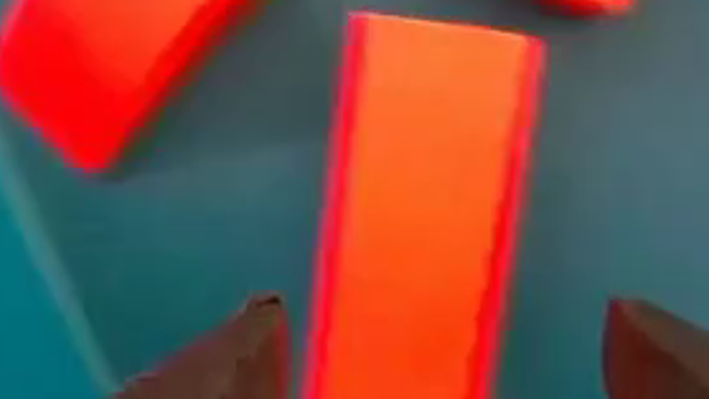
Q1. For point (357, 270) and point (214, 367), whose distance to the camera is larger?
A1. The farther one is point (357, 270).

Q2. How far is point (224, 278) from where the picture was taken?
A2. Roughly 16.0 centimeters from the viewpoint.

Q3. depth check: the red bar at (420, 270) vs point (151, 222), which is farther
A3. Point (151, 222) is the more distant one.

Q4. distance from camera to point (473, 120)?
A4. Approximately 13.6 centimeters.

Q5. How far is point (92, 194) from where the picture was taken?
A5. Somewhere near 16.0 centimeters.

